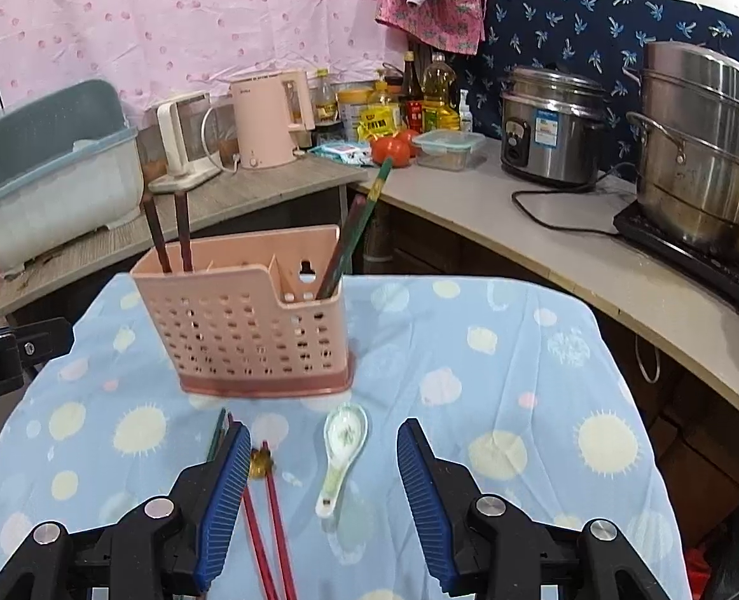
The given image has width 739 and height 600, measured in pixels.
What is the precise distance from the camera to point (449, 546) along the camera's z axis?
0.068 metres

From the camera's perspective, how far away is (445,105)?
3.285 feet

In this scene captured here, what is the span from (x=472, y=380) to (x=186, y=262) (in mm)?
281

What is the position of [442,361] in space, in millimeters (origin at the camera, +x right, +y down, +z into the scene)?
(75, 62, 396)

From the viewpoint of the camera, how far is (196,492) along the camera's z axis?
77mm

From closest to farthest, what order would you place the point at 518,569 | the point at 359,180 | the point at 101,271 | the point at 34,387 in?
the point at 518,569
the point at 34,387
the point at 101,271
the point at 359,180

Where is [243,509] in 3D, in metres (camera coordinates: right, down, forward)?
(-0.097, 0.165, 0.268)

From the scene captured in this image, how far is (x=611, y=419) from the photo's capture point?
1.015 feet

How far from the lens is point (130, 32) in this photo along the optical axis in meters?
0.636

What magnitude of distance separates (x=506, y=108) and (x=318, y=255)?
0.676 metres

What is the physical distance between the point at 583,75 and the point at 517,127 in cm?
34.4

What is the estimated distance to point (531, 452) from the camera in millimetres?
295

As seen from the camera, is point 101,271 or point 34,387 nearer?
point 34,387

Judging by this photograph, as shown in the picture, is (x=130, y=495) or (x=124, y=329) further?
(x=124, y=329)

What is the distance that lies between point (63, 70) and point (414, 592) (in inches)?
43.86

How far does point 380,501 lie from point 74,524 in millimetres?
277

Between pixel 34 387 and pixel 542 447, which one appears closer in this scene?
pixel 542 447

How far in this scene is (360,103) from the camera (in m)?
0.978

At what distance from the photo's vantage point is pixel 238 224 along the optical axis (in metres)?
0.772

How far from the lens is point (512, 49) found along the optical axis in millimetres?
945

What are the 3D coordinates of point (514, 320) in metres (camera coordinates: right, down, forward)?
(0.167, 0.021, 0.434)

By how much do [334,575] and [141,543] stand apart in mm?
223

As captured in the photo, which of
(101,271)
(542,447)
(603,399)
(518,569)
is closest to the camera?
(518,569)
